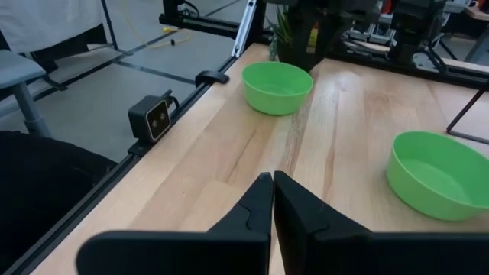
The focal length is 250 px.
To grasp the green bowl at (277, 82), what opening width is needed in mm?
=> Around 110 mm.
